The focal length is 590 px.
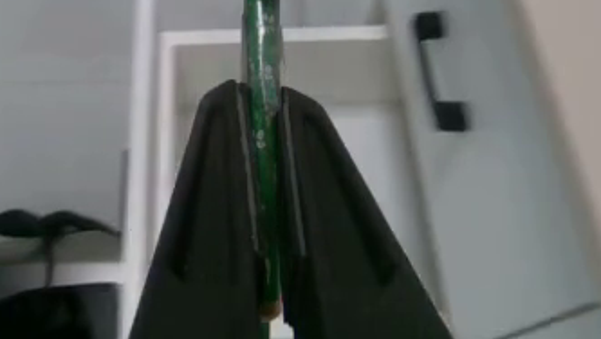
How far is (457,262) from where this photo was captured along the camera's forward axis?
1.481 ft

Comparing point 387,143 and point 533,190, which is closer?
point 533,190

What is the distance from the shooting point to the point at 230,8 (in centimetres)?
126.2

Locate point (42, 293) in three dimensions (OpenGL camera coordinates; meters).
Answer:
(-0.354, -0.171, -0.787)

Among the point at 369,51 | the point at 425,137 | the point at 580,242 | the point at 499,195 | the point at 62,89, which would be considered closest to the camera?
the point at 580,242

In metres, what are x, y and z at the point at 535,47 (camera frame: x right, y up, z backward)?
(0.123, 0.066, -0.331)

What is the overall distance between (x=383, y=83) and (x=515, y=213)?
1.215ft

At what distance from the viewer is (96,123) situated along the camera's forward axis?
114.5cm

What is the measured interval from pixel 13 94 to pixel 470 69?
3.431 feet

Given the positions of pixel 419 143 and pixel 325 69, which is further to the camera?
pixel 325 69

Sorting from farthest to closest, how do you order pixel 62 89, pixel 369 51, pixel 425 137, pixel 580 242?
1. pixel 62 89
2. pixel 369 51
3. pixel 425 137
4. pixel 580 242

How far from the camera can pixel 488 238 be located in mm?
399

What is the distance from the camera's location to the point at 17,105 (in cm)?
115.4

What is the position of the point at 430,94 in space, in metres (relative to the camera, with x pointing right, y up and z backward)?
(0.095, 0.057, -0.459)

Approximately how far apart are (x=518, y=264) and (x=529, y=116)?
88mm

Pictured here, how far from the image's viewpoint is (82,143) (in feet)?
3.693

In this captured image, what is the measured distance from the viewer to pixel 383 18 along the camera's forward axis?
0.633 m

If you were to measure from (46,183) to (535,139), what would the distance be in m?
0.976

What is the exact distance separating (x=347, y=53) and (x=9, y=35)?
91.4 centimetres

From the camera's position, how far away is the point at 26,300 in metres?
0.785

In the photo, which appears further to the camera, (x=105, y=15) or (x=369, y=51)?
(x=105, y=15)

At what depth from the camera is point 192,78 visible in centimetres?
66.5

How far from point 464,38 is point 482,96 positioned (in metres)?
0.048
